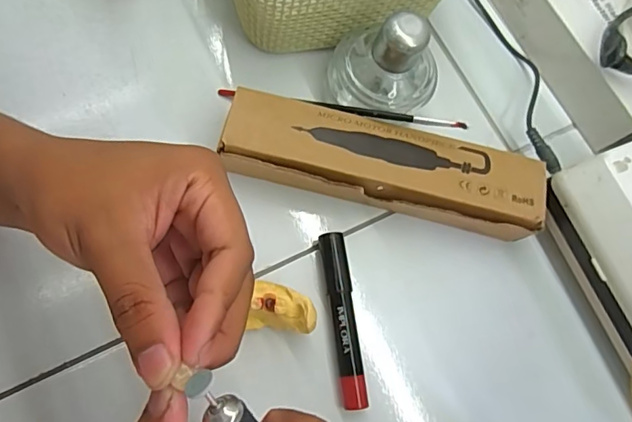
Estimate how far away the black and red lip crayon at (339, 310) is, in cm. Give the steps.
Opposite edges: (329, 233), (356, 411)
Actual span ≈ 11.5 cm
Apparent span = √((356 - 329)² + (411 - 233)²) = 180 px
Focal length ≈ 490 px
Distance from the camera = focal length · actual span / apparent span = 490 · 11.5 / 180 = 31.3 cm
